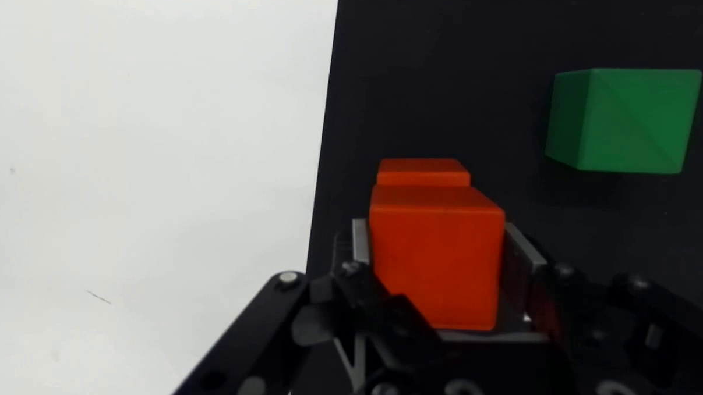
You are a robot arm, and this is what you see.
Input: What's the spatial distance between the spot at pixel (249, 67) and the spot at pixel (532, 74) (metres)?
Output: 0.177 metres
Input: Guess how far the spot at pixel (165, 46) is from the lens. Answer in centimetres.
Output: 26.4 centimetres
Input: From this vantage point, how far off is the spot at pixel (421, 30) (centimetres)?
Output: 24.2 centimetres
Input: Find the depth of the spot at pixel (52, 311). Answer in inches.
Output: 12.9 inches
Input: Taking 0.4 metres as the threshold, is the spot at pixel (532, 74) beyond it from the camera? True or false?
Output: false
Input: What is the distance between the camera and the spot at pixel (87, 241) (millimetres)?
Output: 308 millimetres
